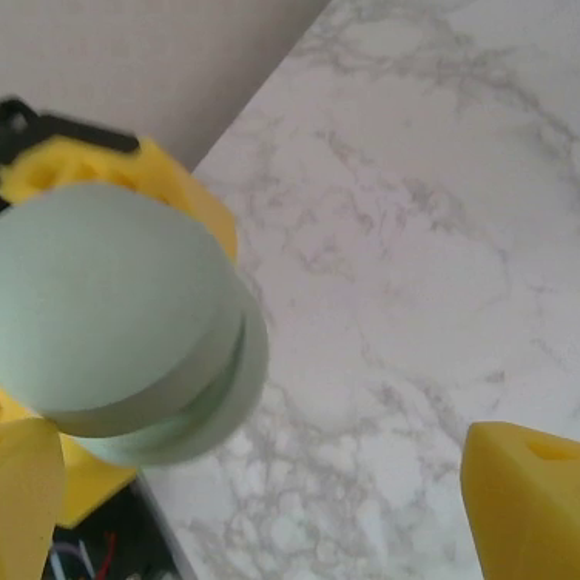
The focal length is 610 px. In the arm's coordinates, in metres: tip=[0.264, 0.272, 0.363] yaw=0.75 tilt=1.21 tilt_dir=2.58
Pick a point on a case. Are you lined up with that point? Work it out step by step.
Case: at (96, 318)
Spot straight below the gripper: (261, 445)
Error right in the picture ~ -0.009 m
Error up in the picture ~ 0.011 m
Picture right, in the arm's axes = (cos(yaw), sin(yaw)) = (cos(0.75), sin(0.75)) = (0.732, 0.682)
Picture up, in the arm's axes = (-sin(yaw), cos(yaw)) = (-0.682, 0.732)
Move = error right * picture right + error up * picture up = -0.009 * (0.732, 0.682) + 0.011 * (-0.682, 0.732) = (-0.014, 0.002) m
Target = tip + move = (0.264, 0.272) + (-0.014, 0.002) = (0.250, 0.274) m
Length of the move = sqrt((-0.014)**2 + 0.002**2) = 0.014 m
Lined up (within 0.02 m)? 0.014 < 0.02, so yes
